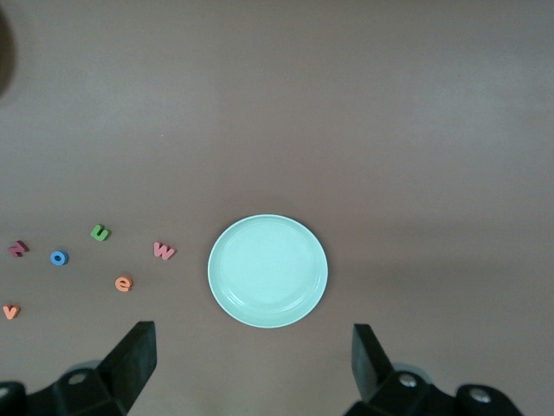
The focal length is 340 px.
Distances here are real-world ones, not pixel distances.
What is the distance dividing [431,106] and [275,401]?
58.8 centimetres

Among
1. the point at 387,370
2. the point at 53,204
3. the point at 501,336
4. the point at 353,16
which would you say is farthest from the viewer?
the point at 501,336

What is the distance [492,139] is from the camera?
539 mm

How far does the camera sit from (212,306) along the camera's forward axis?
23.30 inches

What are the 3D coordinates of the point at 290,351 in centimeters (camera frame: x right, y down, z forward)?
(2.0, 25.7, 60.6)

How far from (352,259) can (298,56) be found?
1.121ft

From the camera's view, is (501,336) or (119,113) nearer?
(119,113)

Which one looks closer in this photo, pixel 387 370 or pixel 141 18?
pixel 387 370

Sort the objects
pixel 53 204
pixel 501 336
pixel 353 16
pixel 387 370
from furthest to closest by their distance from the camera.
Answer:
1. pixel 501 336
2. pixel 53 204
3. pixel 353 16
4. pixel 387 370

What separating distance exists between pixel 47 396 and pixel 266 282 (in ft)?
1.585

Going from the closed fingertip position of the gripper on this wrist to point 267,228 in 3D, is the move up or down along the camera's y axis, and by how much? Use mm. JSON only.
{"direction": "up", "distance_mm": 28}

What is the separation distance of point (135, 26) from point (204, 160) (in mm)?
229

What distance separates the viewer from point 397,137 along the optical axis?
0.539m

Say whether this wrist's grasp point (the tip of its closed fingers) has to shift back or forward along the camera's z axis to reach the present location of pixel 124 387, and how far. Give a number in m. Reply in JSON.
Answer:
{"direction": "back", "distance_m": 0.045}

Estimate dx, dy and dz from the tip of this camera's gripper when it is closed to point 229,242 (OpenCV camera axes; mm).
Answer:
(-72, -5, 399)

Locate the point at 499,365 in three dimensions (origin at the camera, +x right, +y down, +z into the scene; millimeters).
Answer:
(402, 285, 606)

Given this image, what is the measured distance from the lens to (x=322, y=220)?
0.564 m

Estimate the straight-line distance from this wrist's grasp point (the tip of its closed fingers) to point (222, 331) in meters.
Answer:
0.473

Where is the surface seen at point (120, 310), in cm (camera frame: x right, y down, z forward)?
(-28.3, 18.1, 59.4)

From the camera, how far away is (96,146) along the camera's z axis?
544 mm

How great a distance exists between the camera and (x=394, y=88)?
52.6 centimetres

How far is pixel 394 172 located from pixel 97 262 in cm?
52.8

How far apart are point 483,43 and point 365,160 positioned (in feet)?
0.825

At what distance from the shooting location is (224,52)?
1.701 ft

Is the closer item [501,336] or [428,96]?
[428,96]

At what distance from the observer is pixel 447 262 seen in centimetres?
57.5

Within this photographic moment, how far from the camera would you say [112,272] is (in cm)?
58.2
